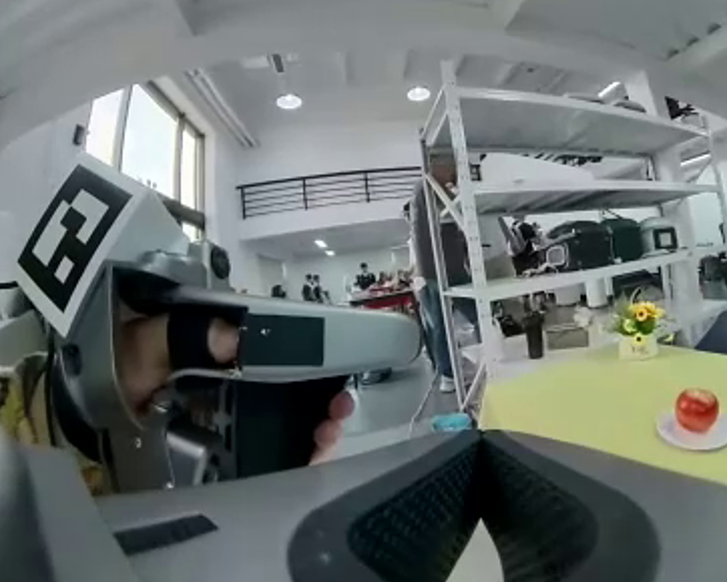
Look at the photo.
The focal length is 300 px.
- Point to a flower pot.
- <639, 326>
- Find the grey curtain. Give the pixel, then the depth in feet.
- I can't tell, because I don't see any grey curtain.
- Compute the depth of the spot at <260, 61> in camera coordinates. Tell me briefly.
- Looks like 16.0 ft.
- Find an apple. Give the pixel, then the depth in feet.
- <695, 410>, 0.9 ft
